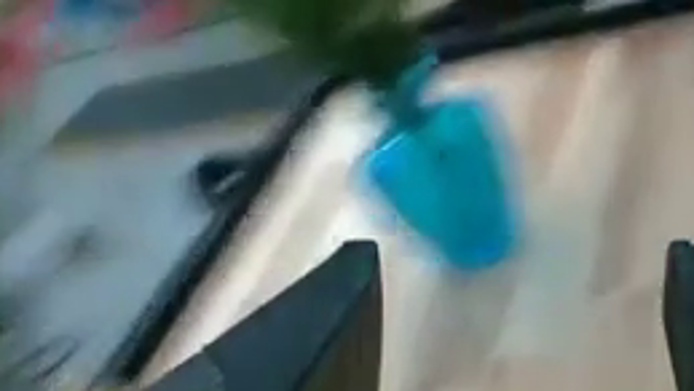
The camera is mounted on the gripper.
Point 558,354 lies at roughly 45.6 cm from the camera.
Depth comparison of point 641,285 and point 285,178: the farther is point 285,178.
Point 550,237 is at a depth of 52.8 cm.
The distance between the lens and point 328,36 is 45.3 cm.
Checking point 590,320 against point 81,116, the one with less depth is point 590,320.
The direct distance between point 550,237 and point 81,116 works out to 342.1 cm.
